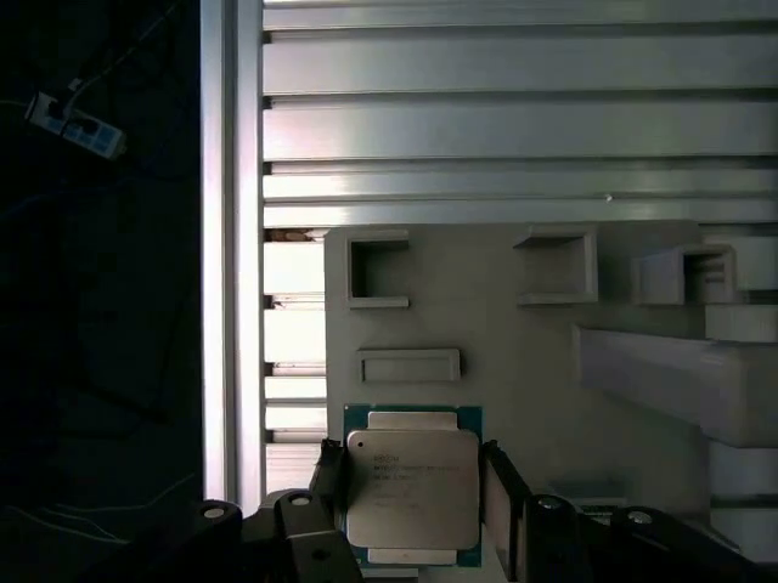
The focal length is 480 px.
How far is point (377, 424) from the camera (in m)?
0.156
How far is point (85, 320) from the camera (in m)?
1.121
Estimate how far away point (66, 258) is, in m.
1.122
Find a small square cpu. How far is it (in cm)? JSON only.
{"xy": [411, 515], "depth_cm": 15.1}
